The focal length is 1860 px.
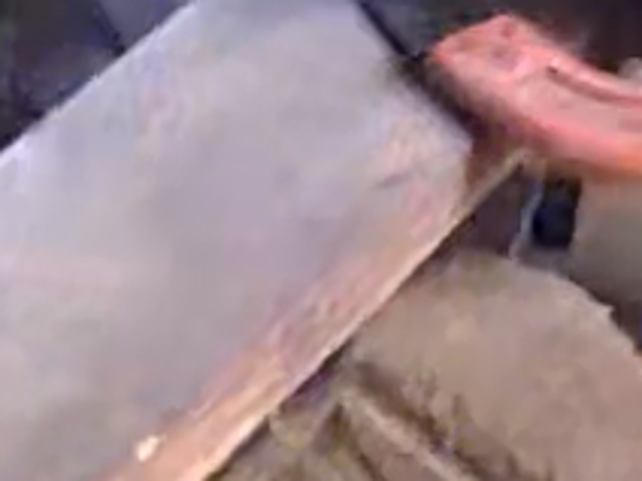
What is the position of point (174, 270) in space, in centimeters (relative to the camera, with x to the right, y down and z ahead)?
(-5.0, 1.0, 64.9)

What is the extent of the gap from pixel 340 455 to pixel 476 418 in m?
0.07

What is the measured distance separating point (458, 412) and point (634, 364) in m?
0.07

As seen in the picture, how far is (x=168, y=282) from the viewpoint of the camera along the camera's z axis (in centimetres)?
64.5

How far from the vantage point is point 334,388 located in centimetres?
72.8

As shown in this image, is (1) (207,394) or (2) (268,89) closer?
(1) (207,394)

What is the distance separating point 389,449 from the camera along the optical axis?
71.4 centimetres

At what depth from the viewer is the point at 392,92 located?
27.22 inches

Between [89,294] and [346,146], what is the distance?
0.353ft

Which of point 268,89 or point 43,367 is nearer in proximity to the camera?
point 43,367

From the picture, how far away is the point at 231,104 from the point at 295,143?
0.113 ft

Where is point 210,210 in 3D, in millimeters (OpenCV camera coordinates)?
(-39, -11, 667)

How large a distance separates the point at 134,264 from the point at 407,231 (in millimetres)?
95

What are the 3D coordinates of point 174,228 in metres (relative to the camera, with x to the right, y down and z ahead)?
(-0.051, -0.004, 0.663)

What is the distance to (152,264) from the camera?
0.65 m

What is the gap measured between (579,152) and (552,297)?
101mm

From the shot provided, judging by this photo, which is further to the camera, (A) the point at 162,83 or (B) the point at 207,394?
(A) the point at 162,83

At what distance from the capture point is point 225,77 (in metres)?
0.71

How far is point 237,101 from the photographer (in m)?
0.70

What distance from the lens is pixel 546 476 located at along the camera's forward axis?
66.4 cm

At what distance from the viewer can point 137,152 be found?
0.69 meters
